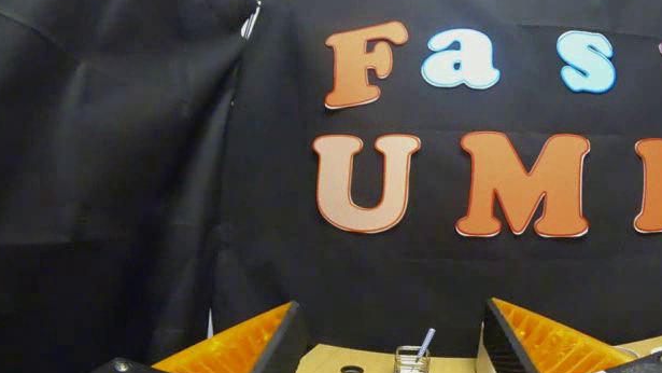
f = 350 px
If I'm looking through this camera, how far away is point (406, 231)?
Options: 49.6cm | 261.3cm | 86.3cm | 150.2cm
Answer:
86.3cm
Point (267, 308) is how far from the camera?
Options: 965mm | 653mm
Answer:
965mm
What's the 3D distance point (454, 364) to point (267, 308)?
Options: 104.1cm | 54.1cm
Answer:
54.1cm
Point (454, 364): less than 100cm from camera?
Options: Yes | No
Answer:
Yes
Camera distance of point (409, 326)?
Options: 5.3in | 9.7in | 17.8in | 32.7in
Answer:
32.7in
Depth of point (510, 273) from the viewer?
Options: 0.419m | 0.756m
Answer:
0.756m
